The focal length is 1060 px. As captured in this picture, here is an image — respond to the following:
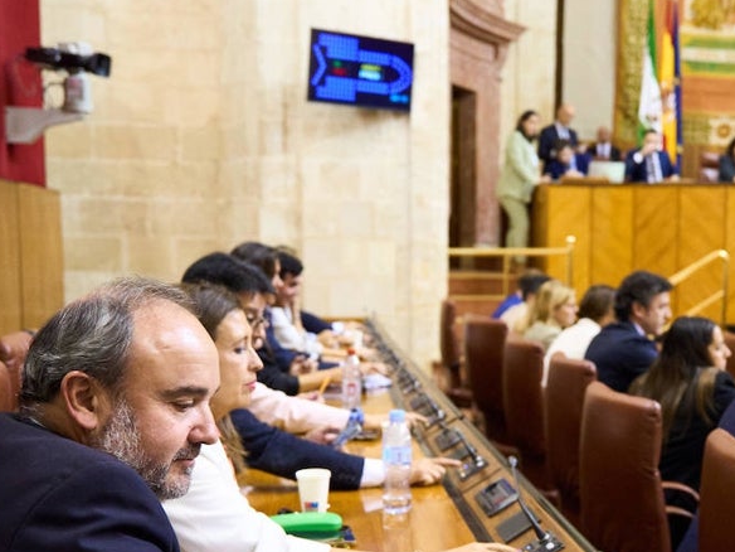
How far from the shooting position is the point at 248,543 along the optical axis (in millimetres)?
1850

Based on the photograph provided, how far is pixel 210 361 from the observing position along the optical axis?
1343mm

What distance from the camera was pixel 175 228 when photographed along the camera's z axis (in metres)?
8.20

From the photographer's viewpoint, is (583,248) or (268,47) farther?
(583,248)

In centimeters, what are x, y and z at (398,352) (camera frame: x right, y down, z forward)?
(16, 40, 555)

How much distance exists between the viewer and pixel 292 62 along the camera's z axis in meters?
7.79

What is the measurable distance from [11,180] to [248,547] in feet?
13.2

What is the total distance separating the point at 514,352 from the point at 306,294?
3688mm

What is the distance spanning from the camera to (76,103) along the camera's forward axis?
227 inches

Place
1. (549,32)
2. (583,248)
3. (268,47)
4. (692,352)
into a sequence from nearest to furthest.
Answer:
(692,352)
(268,47)
(583,248)
(549,32)

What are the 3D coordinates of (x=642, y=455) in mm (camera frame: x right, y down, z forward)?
(717, 467, 2671)

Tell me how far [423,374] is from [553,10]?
8.72 metres

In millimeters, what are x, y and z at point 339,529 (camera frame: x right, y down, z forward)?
(-58, 521, 2160)

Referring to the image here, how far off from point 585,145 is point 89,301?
35.7 feet

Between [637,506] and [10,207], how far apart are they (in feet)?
11.9

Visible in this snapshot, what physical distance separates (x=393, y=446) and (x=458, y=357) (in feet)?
14.6

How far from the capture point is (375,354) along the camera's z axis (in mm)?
5657

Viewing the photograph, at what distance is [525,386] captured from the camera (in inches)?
169

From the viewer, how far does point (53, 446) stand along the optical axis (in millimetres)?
1179

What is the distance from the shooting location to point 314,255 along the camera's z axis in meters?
7.91

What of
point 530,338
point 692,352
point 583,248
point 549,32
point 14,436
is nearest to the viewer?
point 14,436

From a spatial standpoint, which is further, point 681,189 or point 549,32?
point 549,32

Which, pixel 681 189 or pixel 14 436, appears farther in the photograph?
pixel 681 189
